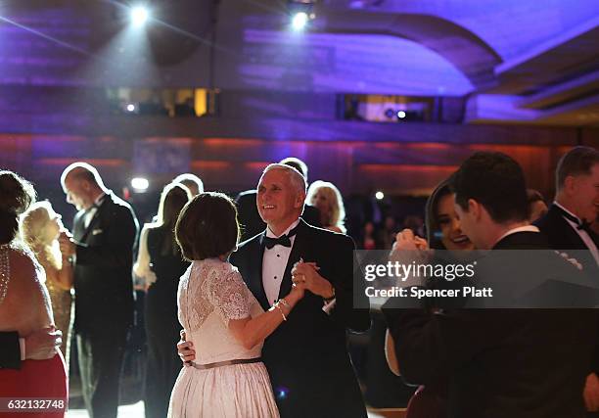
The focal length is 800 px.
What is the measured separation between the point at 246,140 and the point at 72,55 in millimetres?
2693

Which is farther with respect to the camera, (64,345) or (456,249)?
(64,345)

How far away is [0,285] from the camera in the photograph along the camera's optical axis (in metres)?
2.40

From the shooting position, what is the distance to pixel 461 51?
964cm

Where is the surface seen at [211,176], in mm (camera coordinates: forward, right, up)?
(11414, -1252, 462)

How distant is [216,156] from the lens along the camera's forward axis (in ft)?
37.2

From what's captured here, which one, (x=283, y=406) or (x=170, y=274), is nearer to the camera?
(x=283, y=406)

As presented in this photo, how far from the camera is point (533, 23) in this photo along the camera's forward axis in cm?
830

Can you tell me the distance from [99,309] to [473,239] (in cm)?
315

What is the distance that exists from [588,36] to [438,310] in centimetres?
580

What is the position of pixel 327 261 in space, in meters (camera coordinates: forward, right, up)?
(2.83, 0.10, -0.19)

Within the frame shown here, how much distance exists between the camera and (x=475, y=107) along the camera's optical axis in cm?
1113

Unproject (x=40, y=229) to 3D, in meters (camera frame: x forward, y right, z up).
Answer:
(4.42, -1.43, -0.11)

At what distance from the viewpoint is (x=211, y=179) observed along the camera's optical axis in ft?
37.4

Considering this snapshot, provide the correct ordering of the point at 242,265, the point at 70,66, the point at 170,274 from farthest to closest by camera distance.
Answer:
the point at 70,66 > the point at 170,274 > the point at 242,265

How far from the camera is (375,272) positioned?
2.62 m

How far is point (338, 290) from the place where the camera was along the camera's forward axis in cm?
274

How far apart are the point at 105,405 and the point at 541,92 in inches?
282

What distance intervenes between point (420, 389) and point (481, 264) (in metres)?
0.96

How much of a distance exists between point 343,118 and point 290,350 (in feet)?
29.6

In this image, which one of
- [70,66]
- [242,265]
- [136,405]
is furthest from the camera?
[70,66]

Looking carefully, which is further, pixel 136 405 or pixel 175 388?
pixel 136 405

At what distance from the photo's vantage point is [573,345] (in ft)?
5.91
